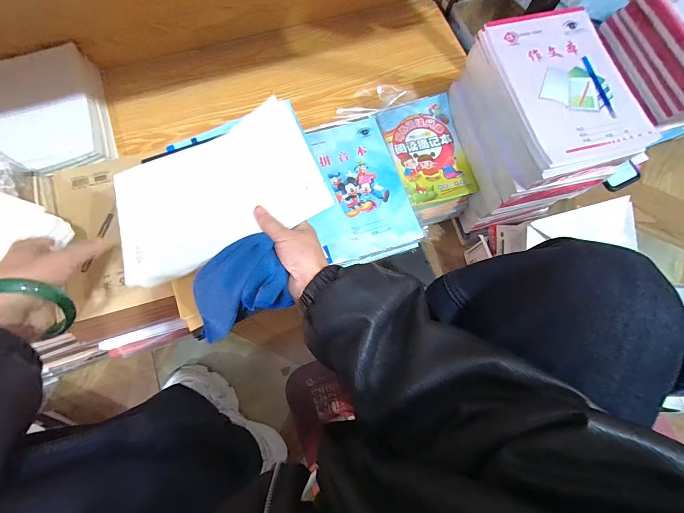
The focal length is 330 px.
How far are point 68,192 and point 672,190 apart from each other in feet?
4.16

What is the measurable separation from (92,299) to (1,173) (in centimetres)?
20.3

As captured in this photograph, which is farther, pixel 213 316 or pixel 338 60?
pixel 338 60

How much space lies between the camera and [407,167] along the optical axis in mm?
620

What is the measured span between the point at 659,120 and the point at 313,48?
0.73 metres

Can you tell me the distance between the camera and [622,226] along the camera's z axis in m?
0.53

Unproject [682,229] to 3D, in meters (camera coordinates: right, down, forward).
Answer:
(0.807, -0.064, 0.784)

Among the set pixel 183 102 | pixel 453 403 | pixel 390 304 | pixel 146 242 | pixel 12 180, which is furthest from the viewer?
pixel 183 102

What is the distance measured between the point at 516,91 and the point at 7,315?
2.081 ft

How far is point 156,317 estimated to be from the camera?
50.4 centimetres

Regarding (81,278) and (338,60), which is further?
(338,60)

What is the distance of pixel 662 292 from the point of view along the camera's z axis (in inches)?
9.20

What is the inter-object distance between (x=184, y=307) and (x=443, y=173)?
1.625 ft

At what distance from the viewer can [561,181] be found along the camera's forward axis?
51.2 centimetres

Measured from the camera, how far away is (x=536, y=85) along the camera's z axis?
49.5 centimetres

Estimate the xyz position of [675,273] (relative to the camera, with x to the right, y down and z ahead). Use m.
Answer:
(0.753, 0.038, 0.747)

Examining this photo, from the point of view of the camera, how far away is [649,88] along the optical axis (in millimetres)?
639

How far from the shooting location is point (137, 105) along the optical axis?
67.1cm

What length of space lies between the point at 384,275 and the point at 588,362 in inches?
7.12

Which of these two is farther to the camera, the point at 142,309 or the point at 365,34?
the point at 365,34

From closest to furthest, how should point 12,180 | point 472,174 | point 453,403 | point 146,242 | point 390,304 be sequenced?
point 453,403
point 390,304
point 146,242
point 12,180
point 472,174

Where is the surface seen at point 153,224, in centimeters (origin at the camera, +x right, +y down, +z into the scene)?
(-24.3, -4.1, 42.6)

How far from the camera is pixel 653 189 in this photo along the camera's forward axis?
0.81 metres
